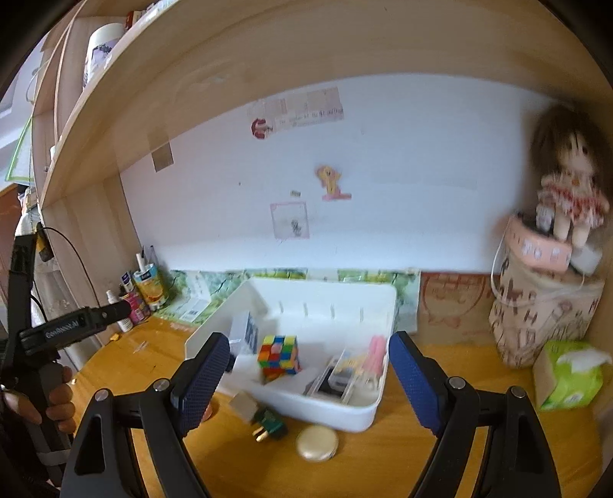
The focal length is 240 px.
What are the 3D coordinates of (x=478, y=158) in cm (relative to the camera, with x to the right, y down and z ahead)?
(26.2, -17.5, 27.0)

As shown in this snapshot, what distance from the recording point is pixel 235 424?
291 mm

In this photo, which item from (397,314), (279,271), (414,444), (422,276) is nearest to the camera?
(414,444)

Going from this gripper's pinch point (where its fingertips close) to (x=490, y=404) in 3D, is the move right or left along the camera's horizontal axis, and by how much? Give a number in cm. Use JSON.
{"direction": "right", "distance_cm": 6.5}

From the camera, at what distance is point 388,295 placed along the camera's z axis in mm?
400

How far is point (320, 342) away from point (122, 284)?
1.858 feet

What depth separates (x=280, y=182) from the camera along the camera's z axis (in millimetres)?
400

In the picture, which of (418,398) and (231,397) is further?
(231,397)

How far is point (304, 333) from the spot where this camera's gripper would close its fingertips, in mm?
335

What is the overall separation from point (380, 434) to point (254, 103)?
0.55 meters

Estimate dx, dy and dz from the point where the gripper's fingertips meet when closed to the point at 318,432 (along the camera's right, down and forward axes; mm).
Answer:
(9, 172, 125)

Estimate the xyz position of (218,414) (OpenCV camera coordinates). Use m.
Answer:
(-0.146, 0.229, 0.307)

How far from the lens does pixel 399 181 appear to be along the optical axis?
0.34m

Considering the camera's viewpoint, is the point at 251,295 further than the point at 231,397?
Yes

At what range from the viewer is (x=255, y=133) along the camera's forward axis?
365 mm

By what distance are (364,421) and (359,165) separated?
0.36 metres

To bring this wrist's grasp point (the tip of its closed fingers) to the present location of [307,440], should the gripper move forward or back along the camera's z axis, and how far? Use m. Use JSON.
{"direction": "forward", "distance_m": 0.114}

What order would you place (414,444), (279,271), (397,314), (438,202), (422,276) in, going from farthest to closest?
1. (279,271)
2. (397,314)
3. (422,276)
4. (438,202)
5. (414,444)

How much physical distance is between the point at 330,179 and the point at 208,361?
34.8 cm

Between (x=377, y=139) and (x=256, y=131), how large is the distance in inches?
8.29

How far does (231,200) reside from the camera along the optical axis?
1.472ft

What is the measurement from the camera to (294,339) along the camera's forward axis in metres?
0.37

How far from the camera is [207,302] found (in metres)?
0.62

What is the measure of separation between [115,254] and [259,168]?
529mm

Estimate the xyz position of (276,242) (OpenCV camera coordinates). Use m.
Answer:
(-0.067, -0.056, 0.464)

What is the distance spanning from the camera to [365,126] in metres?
0.31

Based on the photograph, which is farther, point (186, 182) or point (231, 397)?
point (186, 182)
